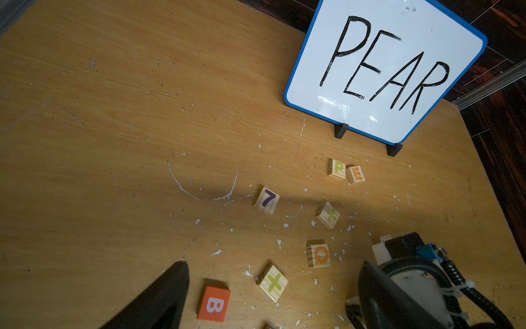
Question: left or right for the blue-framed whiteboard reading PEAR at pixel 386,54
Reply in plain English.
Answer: To line up with the blue-framed whiteboard reading PEAR at pixel 386,54, the gripper must shift right.

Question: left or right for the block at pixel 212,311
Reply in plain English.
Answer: To line up with the block at pixel 212,311, the gripper must shift left.

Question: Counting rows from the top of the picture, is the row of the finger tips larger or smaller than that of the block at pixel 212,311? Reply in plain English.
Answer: The row number is smaller for the finger tips.

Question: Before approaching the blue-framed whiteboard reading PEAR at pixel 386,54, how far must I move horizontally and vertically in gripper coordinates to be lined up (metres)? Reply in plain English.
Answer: The sideways and vertical offset from the gripper's axis to the blue-framed whiteboard reading PEAR at pixel 386,54 is 0.207 metres right and 0.105 metres up.

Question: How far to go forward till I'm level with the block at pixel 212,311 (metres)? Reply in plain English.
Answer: Depth-wise, along the approach, the block at pixel 212,311 lies in front of the fingers by 0.053 metres.

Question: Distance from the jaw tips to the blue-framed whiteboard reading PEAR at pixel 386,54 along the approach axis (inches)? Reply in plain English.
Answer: Only counting the approach direction, the blue-framed whiteboard reading PEAR at pixel 386,54 is forward of the fingertip plane by 11.9 inches.

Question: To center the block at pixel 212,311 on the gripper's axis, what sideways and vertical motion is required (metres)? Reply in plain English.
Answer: In the end effector's frame, pointing the fingers straight at the block at pixel 212,311 calls for a shift of 0.061 metres left and 0.142 metres down.

